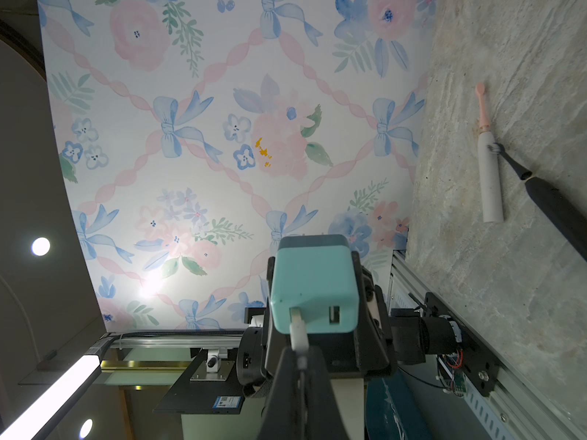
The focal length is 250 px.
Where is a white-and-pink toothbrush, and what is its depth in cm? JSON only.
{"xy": [489, 179], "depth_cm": 37.6}
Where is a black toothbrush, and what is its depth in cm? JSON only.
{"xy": [578, 228], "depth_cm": 25.7}
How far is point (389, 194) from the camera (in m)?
0.719
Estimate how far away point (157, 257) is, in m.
0.718
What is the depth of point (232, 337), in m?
0.781
